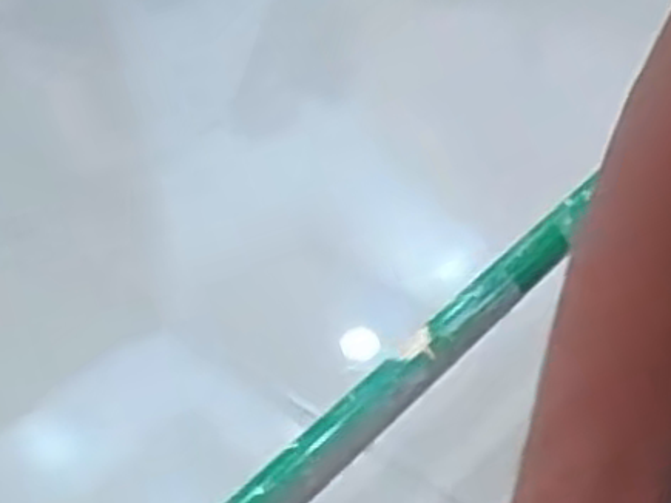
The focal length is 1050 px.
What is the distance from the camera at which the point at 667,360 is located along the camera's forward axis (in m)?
0.37

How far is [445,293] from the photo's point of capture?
9.632 feet

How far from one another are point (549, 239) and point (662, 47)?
23.4 centimetres

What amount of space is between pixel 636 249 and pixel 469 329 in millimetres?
196

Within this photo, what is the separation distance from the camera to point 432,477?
62.0cm

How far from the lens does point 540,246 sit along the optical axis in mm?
580

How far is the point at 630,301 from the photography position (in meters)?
0.36

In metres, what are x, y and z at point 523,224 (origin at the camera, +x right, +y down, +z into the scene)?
(0.489, -0.071, 2.734)

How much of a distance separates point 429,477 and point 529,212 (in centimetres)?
216.5

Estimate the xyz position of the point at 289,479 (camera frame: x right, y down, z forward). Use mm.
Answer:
(-20, 100, 476)

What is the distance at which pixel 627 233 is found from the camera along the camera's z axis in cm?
36.1

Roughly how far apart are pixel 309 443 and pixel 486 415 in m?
0.19

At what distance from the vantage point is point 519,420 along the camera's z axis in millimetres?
651

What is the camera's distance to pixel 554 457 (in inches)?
15.34

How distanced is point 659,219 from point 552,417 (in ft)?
0.28

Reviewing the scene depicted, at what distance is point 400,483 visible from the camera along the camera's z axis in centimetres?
61.4

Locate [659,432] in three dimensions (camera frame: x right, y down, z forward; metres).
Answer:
(0.112, 0.062, 0.371)
